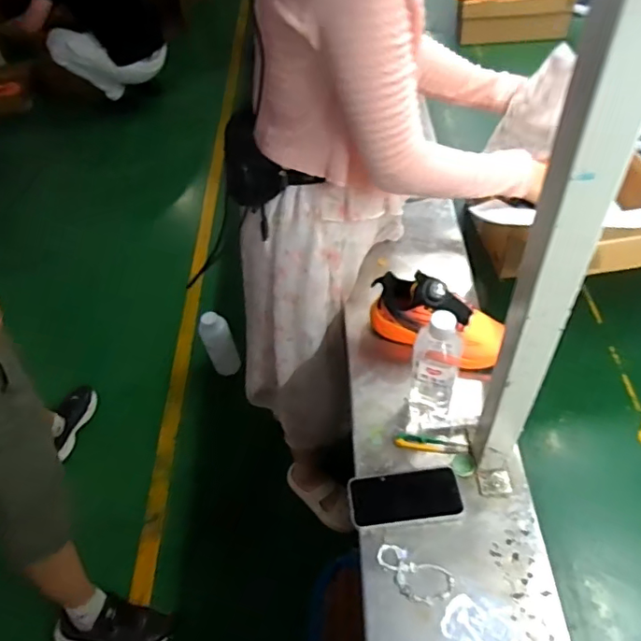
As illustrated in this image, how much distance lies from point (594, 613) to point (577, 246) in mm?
482

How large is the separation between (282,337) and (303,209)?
267 mm

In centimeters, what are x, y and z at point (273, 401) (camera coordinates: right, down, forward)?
(-11.2, 19.2, 125.1)

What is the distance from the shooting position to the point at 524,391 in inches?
23.25

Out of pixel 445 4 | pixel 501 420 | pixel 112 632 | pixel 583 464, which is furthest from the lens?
pixel 445 4

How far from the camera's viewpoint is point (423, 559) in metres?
0.677

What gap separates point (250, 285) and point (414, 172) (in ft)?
1.362

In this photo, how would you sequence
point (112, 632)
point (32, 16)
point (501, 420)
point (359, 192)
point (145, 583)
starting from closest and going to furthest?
point (501, 420) < point (359, 192) < point (112, 632) < point (145, 583) < point (32, 16)

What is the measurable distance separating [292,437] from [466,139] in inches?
35.76

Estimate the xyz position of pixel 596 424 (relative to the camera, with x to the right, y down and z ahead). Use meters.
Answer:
(0.410, 0.156, 0.799)

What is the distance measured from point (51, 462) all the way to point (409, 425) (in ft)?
2.519

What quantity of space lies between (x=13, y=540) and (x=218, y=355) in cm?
71.8

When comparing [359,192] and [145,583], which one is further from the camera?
[145,583]

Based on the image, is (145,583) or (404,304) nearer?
(404,304)

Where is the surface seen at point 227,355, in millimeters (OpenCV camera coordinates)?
(-293, 112, 1666)

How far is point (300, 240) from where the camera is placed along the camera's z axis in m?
0.911

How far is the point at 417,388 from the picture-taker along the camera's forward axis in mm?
798

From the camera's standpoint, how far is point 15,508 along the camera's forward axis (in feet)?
3.674

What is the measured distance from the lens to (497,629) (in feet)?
2.037

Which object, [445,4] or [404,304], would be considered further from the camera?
[445,4]

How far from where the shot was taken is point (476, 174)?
2.734 ft

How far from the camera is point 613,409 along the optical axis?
810 millimetres

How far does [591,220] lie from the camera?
406 millimetres
